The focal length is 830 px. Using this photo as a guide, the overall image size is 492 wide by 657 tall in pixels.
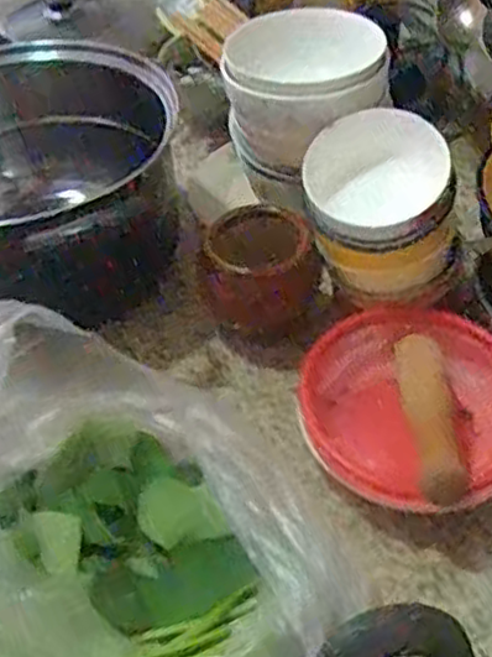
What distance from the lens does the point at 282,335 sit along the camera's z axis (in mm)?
768

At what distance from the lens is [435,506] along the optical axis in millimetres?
605

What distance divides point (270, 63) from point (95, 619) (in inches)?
18.46

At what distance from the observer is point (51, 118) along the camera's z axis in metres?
0.903

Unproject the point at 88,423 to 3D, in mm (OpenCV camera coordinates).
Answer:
(-122, 73, 654)

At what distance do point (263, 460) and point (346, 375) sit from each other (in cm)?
13.2

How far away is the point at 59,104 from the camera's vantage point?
89.9 centimetres

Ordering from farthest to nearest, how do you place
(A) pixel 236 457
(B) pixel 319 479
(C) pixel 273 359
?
(C) pixel 273 359 → (B) pixel 319 479 → (A) pixel 236 457

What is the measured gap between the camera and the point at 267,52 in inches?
28.46

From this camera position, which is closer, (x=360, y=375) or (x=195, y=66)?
(x=360, y=375)

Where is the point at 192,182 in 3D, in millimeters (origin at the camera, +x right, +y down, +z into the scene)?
(-63, -173, 975)

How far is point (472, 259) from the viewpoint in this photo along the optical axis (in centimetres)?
67.3

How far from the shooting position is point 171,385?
641 mm

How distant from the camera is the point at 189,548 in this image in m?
0.606

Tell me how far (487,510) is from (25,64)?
0.627m

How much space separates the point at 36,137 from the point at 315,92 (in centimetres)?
36.7

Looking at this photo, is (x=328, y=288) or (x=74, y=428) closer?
(x=74, y=428)

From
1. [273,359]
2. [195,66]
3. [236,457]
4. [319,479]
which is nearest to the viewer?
[236,457]

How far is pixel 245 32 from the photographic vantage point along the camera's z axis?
0.745m

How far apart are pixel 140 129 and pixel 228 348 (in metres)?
0.320

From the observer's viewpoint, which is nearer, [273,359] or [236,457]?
[236,457]

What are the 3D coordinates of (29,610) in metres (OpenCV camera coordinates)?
(-0.122, 0.159, 0.487)

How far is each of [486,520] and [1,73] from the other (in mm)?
640
